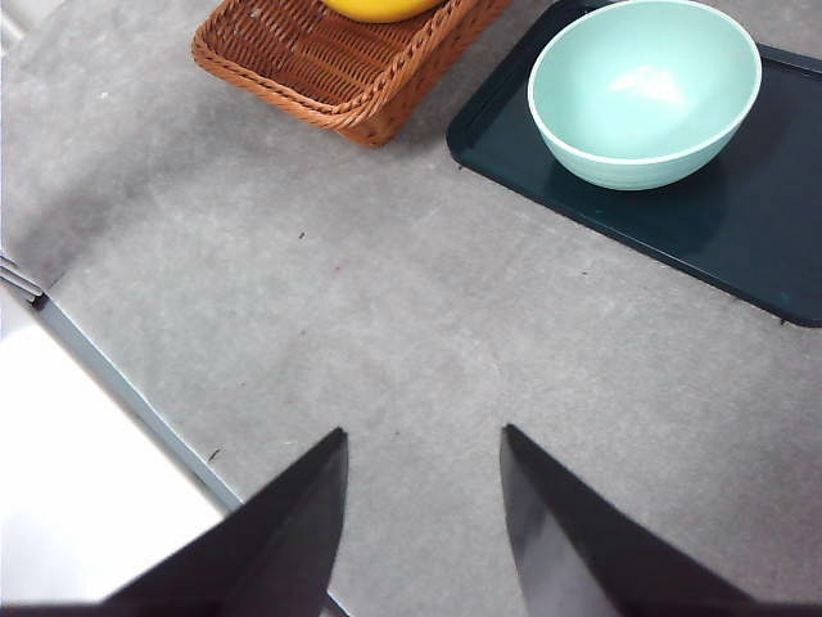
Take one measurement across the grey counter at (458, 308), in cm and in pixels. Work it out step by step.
Physical size ≈ 47.2 cm
Endpoints: (62, 308), (757, 308)
Apparent size = 757 - 62 = 695 px
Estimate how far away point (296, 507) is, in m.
0.088
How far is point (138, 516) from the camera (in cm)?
35.3
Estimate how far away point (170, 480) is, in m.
0.358
